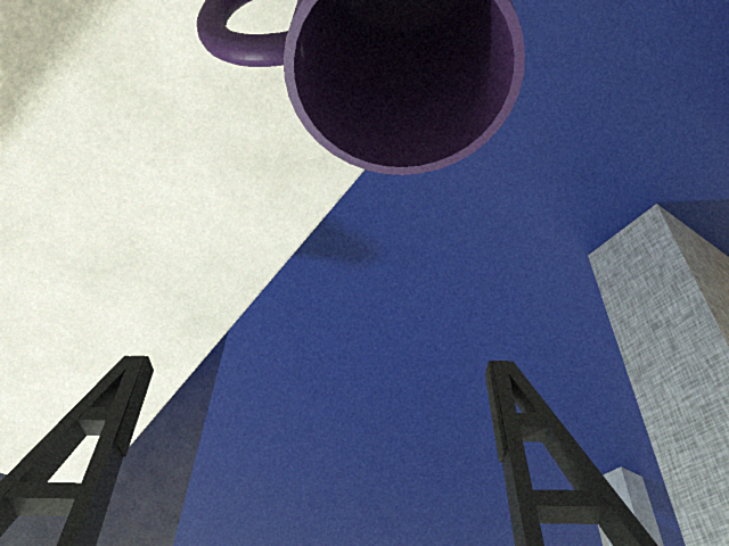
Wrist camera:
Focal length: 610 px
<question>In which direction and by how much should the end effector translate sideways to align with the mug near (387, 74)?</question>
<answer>I'd say 1.7 centimetres right.</answer>
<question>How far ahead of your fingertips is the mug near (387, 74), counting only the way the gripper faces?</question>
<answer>Looks like 15.7 centimetres.</answer>
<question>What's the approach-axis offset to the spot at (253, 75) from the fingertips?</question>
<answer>About 20.4 centimetres, forward only.</answer>
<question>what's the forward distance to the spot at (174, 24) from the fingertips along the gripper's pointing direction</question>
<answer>20.5 centimetres along the approach axis.</answer>
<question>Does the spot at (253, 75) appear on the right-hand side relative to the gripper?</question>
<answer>No.</answer>
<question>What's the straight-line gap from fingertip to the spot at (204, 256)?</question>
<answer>approx 27.6 centimetres</answer>
